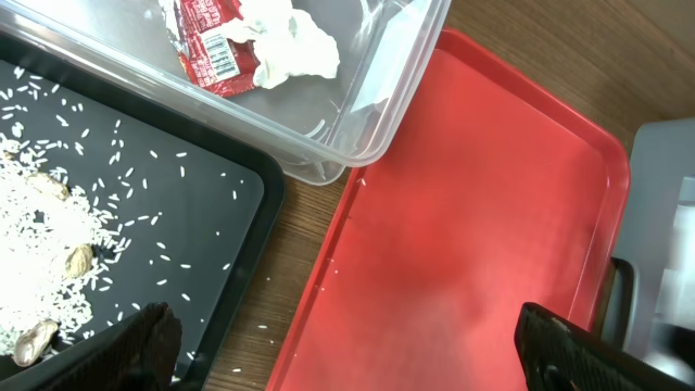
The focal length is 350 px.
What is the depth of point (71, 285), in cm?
22.5
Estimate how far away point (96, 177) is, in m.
0.230
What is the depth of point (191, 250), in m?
0.249
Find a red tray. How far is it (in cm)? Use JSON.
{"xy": [474, 227], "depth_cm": 33.0}
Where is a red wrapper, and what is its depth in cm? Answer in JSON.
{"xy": [220, 64], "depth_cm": 24.4}
